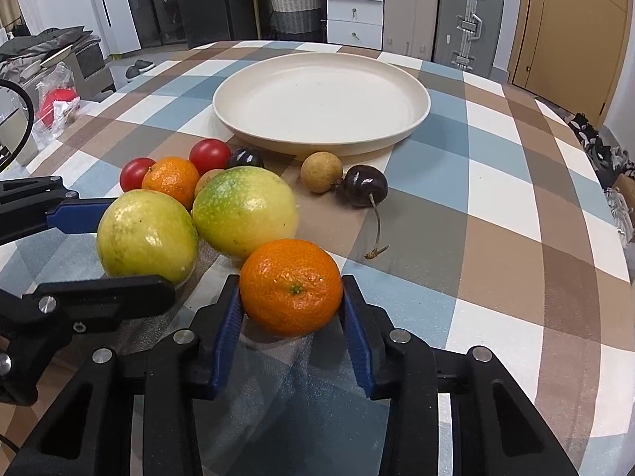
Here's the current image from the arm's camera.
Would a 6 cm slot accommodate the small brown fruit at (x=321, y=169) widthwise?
Yep

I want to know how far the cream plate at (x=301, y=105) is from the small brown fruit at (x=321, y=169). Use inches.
4.8 in

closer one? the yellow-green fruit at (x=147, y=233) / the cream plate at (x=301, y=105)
The yellow-green fruit

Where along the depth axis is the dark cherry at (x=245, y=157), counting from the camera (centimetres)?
17.4 cm

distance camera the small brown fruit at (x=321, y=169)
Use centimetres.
16.6 cm

